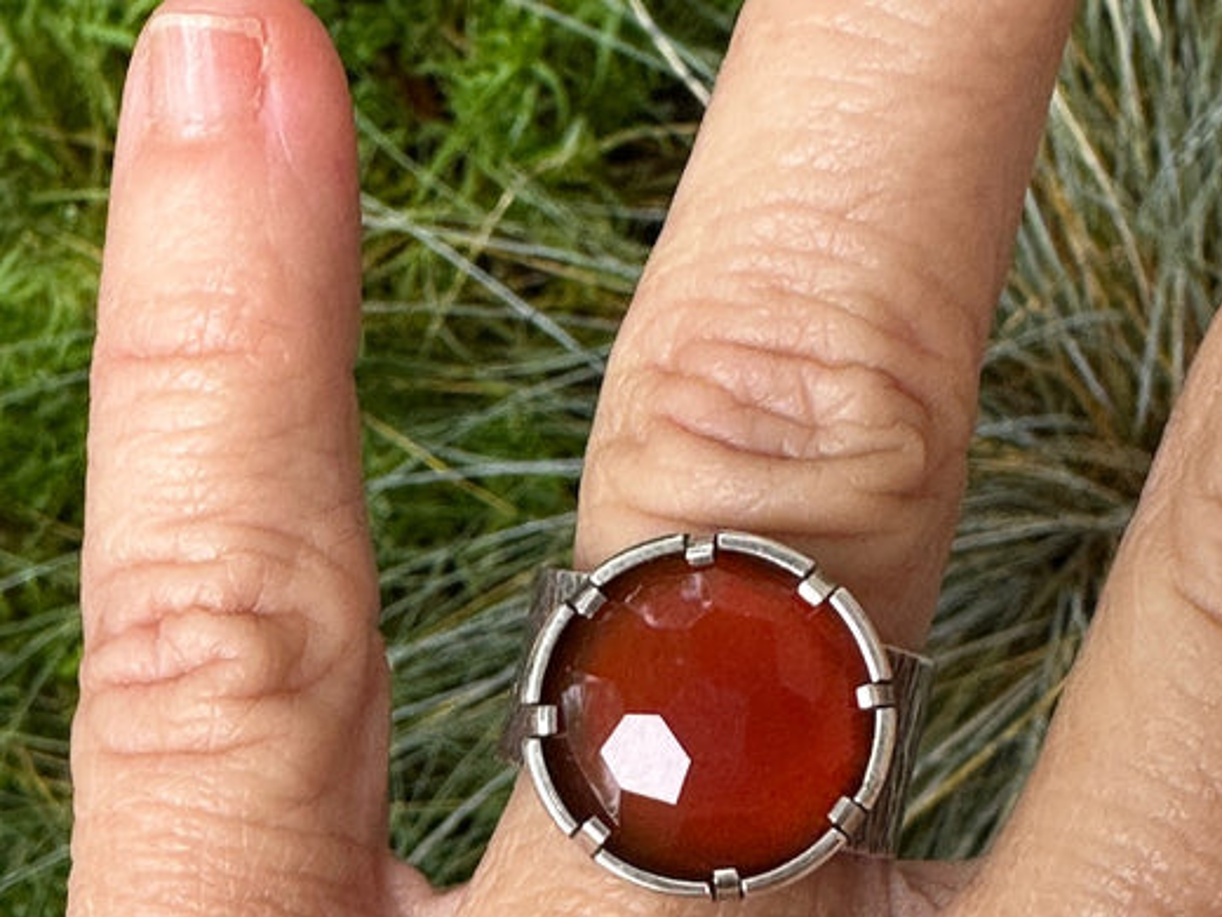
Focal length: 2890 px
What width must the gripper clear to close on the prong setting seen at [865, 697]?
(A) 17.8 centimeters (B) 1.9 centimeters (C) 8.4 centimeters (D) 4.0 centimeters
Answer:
B
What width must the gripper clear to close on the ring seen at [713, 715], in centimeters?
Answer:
2.0 centimeters
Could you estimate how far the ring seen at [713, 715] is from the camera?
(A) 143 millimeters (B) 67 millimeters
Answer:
A
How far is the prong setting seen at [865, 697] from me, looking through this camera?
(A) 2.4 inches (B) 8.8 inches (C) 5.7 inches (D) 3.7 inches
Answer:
C
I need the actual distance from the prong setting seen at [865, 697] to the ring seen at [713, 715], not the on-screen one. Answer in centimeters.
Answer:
0.8 centimeters
